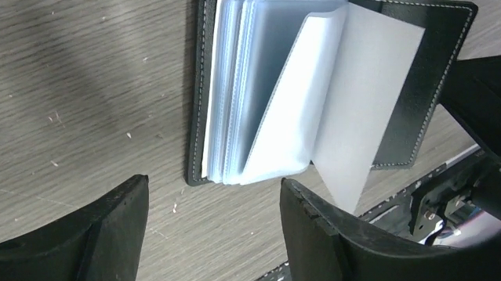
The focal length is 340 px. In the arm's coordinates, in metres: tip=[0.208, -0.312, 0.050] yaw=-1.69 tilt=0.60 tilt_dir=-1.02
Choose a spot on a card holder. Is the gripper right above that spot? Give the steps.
Card holder: at (444, 17)
Where the gripper would land: (181, 148)
Gap right in the image ≈ 0.138 m
Gap up in the image ≈ 0.060 m
Image right, in the arm's axes = (cos(yaw), sin(yaw)) = (cos(-1.69), sin(-1.69)) = (-0.119, -0.993)
Image up, in the arm's axes = (-sin(yaw), cos(yaw)) = (0.993, -0.119)
Move = gap right · image right + gap up · image up = 0.138 · (-0.119, -0.993) + 0.060 · (0.993, -0.119) = (0.043, -0.144) m
New position = tip + move = (0.208, -0.312) + (0.043, -0.144) = (0.251, -0.456) m
Distance to move = √(0.043² + (-0.144)²) = 0.150 m
Lined up (within 0.02 m)? 0.150 ≥ 0.02, so no
